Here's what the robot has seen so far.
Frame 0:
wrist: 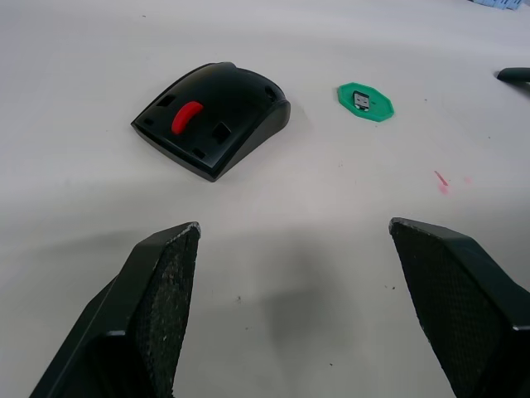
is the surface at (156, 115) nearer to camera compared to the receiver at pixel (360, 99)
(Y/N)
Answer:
Y.
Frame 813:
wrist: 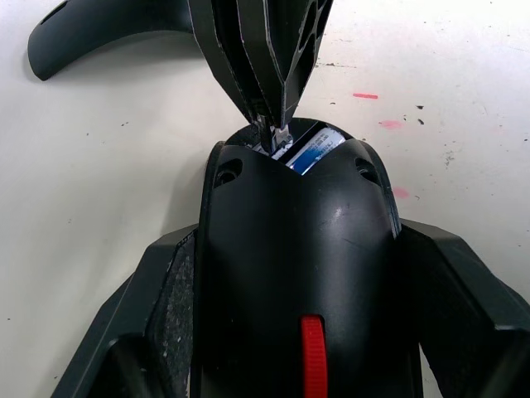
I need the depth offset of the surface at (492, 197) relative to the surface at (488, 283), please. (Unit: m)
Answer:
0.061m.
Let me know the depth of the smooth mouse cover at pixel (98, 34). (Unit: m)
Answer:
0.153m.
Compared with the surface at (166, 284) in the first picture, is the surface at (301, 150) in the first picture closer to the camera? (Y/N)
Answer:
N.
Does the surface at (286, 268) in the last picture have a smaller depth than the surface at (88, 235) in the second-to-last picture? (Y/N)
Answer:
Y.
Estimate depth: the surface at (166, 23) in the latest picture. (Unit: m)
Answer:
0.151m.
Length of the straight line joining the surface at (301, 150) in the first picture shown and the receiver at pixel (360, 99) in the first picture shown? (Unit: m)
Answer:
0.084m.
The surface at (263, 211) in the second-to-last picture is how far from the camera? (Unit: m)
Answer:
0.165m.
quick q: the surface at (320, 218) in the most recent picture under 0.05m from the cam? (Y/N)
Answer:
N.
